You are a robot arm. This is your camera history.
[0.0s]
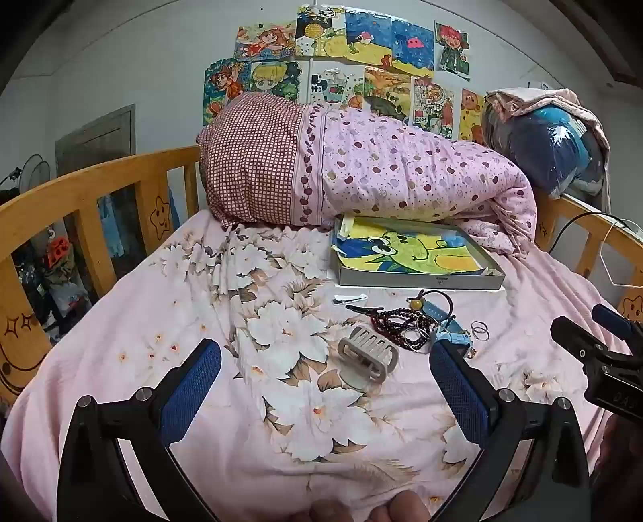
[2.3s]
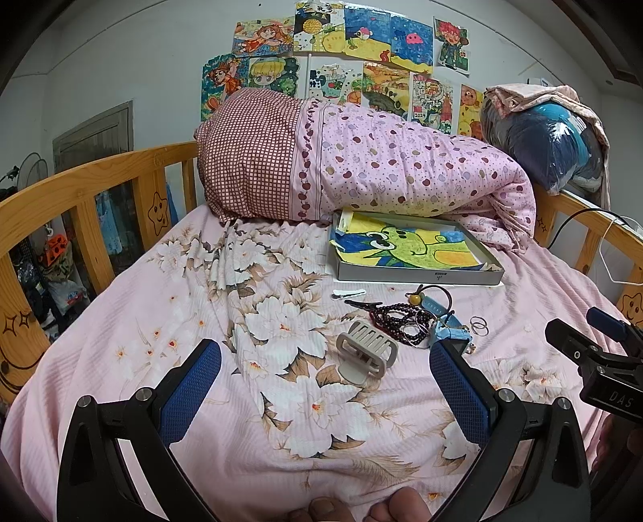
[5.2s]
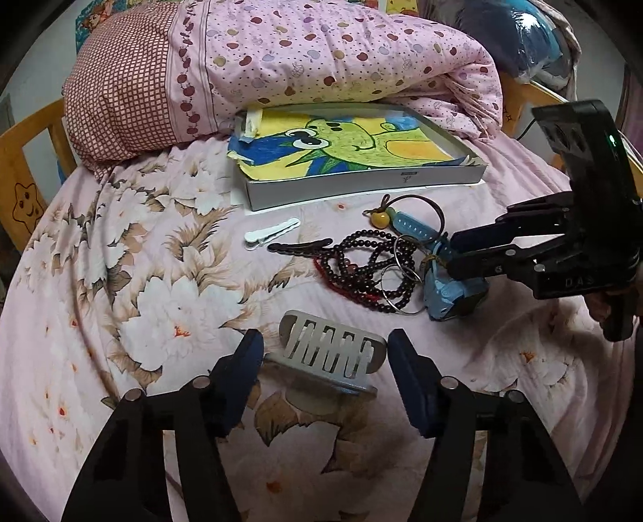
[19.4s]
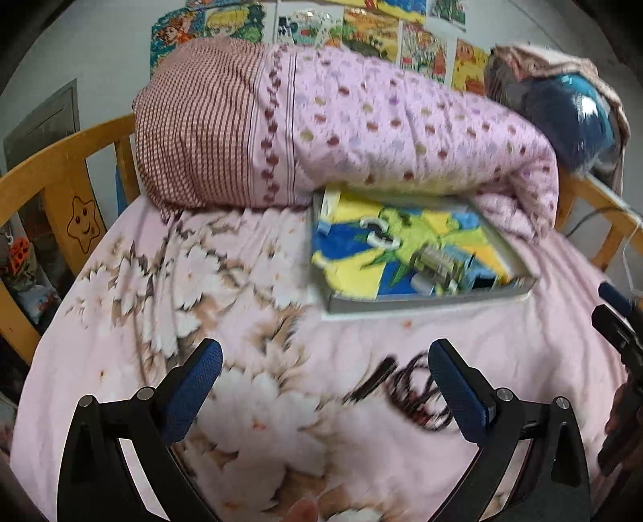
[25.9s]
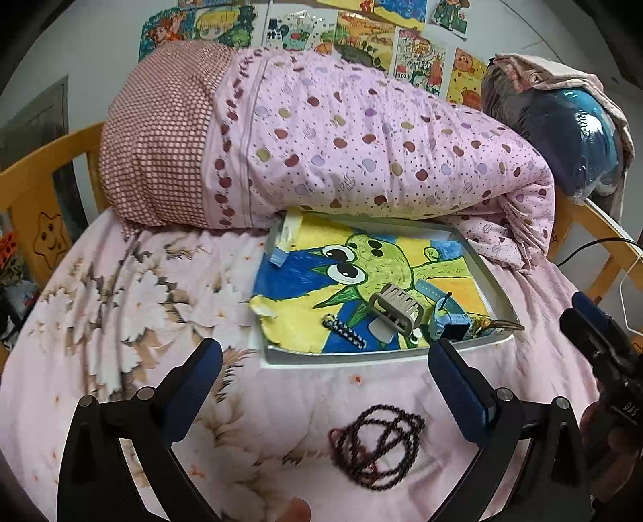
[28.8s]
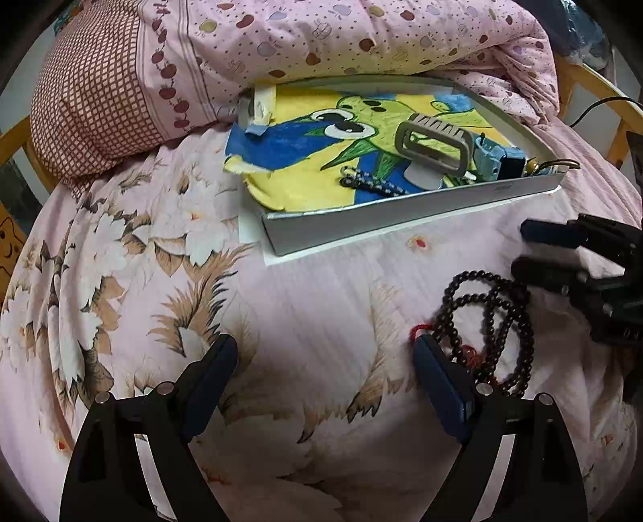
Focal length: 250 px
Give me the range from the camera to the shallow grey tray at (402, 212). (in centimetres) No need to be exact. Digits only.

14

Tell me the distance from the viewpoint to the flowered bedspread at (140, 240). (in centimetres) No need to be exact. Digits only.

16

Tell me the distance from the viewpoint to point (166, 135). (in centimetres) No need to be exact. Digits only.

22

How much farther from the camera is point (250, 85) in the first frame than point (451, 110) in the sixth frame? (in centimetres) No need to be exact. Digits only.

64

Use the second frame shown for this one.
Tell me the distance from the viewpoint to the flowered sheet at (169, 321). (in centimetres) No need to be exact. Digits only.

27

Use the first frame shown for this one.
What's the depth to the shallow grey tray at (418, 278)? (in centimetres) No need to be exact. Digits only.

39

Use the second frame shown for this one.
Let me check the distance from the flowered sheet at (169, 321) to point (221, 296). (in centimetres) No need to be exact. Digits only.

8

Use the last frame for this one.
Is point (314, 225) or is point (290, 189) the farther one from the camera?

point (290, 189)

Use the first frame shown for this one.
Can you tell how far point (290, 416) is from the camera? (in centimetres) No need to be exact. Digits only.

20

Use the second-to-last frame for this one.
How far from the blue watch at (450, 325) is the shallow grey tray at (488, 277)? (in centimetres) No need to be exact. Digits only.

17

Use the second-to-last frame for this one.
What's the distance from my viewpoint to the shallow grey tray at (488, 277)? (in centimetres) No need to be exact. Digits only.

34

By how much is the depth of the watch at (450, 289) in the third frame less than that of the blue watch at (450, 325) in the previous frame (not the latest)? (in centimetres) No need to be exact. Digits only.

9

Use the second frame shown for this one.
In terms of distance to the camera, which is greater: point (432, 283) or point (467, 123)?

point (467, 123)

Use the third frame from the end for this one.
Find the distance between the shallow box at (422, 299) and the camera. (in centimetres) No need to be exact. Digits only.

26

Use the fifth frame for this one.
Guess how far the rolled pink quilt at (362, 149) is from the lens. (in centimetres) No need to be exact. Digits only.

30

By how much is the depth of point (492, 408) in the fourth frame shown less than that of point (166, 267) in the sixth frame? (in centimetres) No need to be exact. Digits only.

9

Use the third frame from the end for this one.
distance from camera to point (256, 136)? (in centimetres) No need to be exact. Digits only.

31

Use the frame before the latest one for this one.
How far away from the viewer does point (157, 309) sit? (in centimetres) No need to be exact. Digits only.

25

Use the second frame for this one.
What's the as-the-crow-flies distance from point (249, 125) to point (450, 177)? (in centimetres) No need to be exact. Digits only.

49

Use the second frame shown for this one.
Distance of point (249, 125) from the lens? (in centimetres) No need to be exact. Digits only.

51

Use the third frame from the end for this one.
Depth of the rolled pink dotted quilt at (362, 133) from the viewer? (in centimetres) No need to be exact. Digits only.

33

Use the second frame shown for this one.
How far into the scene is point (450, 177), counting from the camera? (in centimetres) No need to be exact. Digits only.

48

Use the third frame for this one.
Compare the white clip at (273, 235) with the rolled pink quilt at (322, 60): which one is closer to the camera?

white clip

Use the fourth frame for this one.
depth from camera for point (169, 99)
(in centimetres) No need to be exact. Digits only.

28

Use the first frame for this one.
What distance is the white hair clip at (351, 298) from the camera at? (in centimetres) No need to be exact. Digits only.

37

